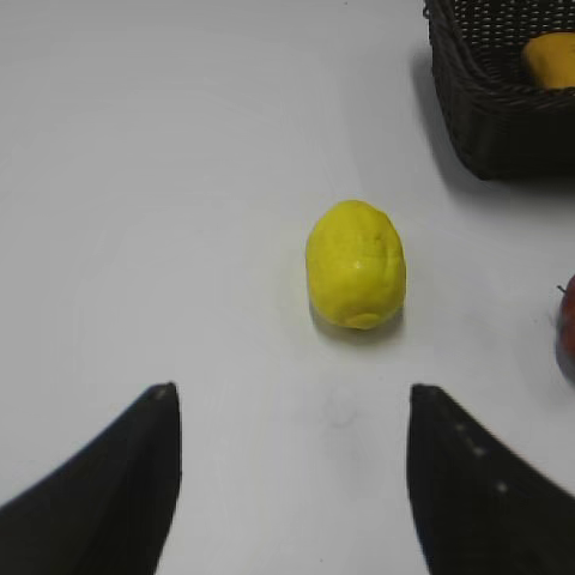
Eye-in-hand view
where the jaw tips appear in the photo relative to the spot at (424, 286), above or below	below
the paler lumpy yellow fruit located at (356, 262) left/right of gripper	right
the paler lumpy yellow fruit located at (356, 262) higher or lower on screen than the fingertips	higher
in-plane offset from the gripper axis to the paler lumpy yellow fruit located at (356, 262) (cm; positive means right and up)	(3.3, -2.5)
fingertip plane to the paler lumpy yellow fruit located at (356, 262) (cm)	17.3
